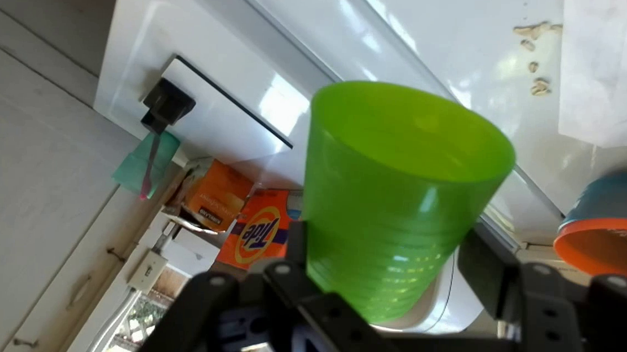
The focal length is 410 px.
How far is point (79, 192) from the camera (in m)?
1.171
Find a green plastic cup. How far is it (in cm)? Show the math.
Pixel: (398, 239)
Edge pixels: (309, 137), (458, 243)
Apparent span = √((458 - 309)² + (243 - 137)²) = 183 px
Actual span ≈ 6.5 cm
Distance = focal length · actual span / apparent span = 410 · 6.5 / 183 = 14.6 cm
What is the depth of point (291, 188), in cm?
79.9
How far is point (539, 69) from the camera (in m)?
0.274
